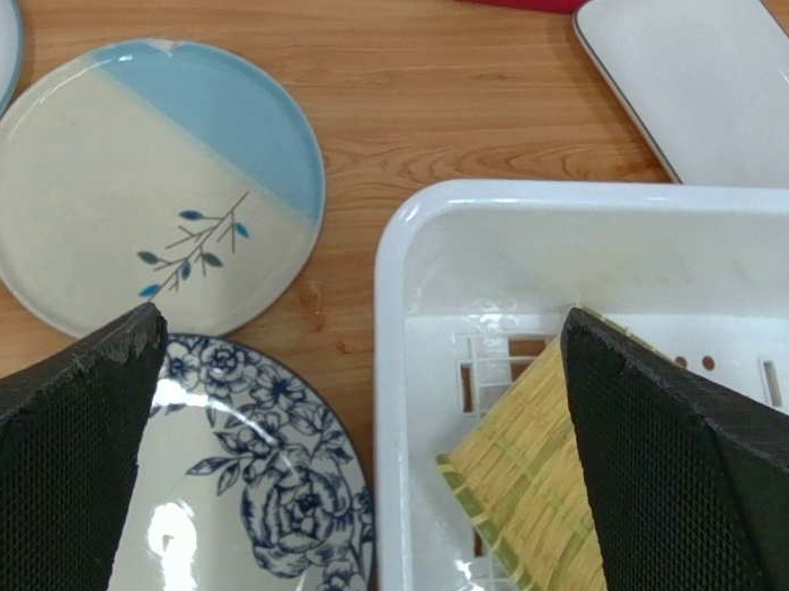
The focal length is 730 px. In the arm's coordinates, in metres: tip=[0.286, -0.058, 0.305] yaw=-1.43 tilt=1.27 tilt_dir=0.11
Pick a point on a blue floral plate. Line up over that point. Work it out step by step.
Blue floral plate: at (246, 547)
Spot straight below the gripper: (297, 457)
Error right in the image: about -0.026 m
Error up in the image: about -0.047 m
Image right, in the arm's axes = (cos(yaw), sin(yaw)) = (cos(-1.43), sin(-1.43)) = (0.140, -0.990)
Image up, in the arm's axes = (-sin(yaw), cos(yaw)) = (0.990, 0.140)
Move = error right * image right + error up * image up = -0.026 * (0.140, -0.990) + (-0.047) * (0.990, 0.140) = (-0.050, 0.019) m
New position = tip + move = (0.286, -0.058) + (-0.050, 0.019) = (0.236, -0.039) m
Distance to move = sqrt((-0.050)^2 + 0.019^2) = 0.053 m
Lined up already (within 0.02 m)? 0.053 >= 0.02, so no
